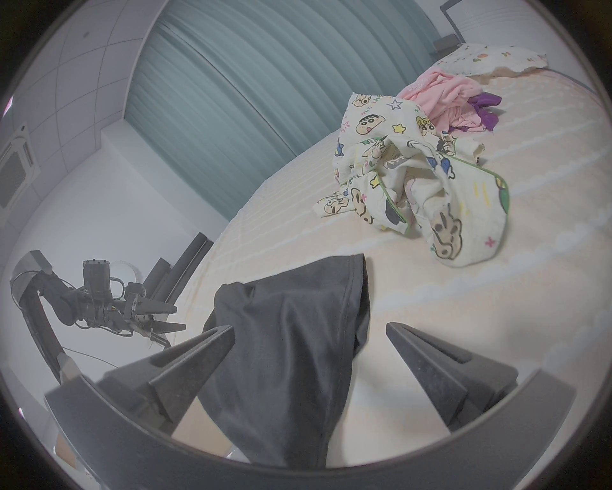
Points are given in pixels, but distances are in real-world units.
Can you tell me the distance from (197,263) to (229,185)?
117.1 cm

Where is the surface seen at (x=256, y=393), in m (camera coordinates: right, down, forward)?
(-0.048, 0.146, 0.126)

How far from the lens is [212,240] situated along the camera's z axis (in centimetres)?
231.6

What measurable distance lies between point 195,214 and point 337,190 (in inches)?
99.75

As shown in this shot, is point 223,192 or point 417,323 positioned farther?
point 223,192

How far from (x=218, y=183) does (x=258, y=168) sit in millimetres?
701

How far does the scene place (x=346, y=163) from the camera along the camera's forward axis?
0.263 m

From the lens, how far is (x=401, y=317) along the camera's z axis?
11.8cm

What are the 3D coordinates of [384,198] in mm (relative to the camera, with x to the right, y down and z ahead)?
(81, -49, 156)

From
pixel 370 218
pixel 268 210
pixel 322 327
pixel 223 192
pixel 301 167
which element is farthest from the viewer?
pixel 223 192

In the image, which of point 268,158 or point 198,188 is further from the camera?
point 198,188

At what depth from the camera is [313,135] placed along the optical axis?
1373mm

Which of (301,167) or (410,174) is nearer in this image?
(410,174)

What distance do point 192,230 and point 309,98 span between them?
2250 mm

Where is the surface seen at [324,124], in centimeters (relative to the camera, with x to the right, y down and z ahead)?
(17.0, -108.5, 127.9)

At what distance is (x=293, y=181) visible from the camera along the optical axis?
2.251ft

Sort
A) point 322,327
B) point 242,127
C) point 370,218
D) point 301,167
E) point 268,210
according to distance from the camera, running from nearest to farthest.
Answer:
point 322,327 → point 370,218 → point 268,210 → point 301,167 → point 242,127

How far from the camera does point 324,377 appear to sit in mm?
113

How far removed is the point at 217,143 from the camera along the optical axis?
1.607 m

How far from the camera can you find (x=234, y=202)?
2260 mm

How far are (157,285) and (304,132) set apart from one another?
2433 millimetres

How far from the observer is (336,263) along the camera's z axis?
0.595 ft

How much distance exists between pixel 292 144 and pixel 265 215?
4.152 ft
